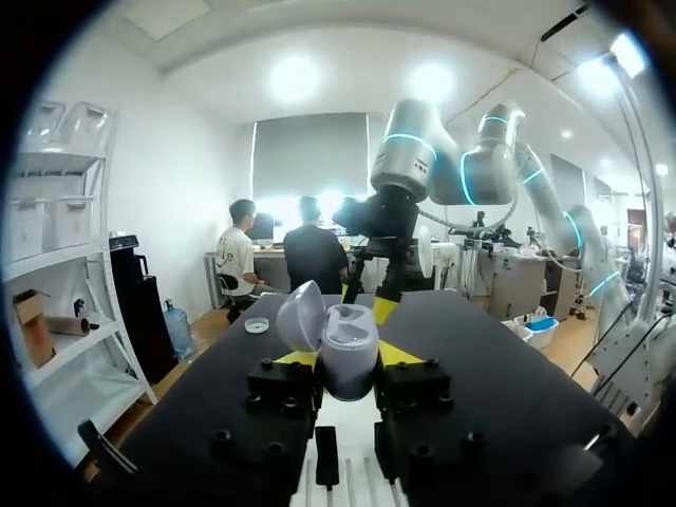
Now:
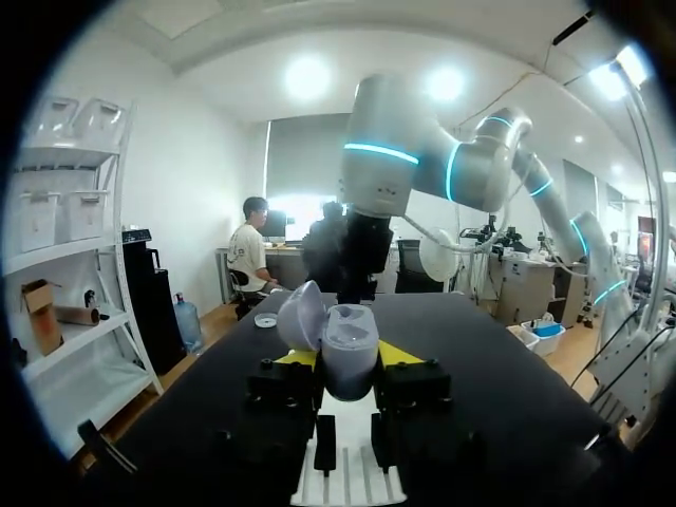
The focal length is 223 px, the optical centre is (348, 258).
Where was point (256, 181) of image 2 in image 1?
[242, 183]
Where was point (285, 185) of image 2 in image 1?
[272, 187]
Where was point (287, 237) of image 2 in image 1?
[275, 239]
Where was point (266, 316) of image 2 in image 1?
[256, 321]
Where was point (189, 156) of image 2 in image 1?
[175, 160]
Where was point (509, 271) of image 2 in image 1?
[500, 267]
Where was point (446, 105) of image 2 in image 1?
[434, 102]
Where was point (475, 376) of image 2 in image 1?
[476, 374]
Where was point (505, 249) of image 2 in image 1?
[495, 245]
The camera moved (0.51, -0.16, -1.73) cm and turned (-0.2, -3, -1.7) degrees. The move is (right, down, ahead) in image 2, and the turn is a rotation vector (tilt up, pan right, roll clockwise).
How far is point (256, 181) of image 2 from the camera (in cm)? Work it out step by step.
Same point in image 1: (242, 183)
Lens distortion: too large to triangulate
Estimated depth ≈ 281.5 cm
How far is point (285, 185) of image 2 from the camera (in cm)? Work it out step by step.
Same point in image 1: (272, 187)
Lens distortion: small
With the camera's turn undone = (272, 187) rotated by (0.2, 3, 1.7) degrees = (287, 185)
Shift in x = 287 - 285 = 2 px, too small to triangulate
Estimated depth ≈ 278.6 cm
